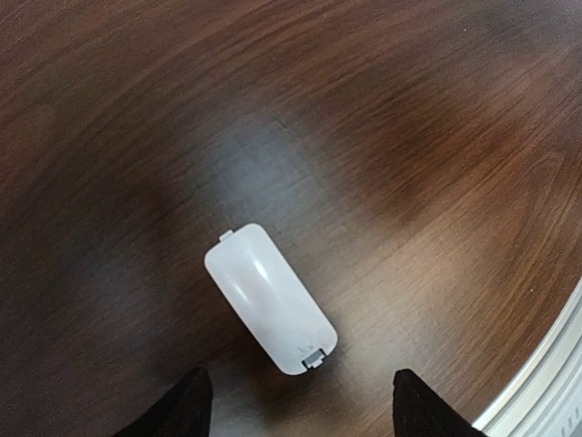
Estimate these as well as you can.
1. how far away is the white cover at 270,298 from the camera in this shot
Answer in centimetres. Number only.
11.7
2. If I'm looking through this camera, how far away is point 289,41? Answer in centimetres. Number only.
13.1
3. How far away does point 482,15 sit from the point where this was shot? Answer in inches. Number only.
6.3
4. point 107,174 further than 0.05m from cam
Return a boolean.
True
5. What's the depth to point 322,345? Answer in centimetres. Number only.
11.6
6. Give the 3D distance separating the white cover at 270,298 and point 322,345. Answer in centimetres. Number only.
2.8
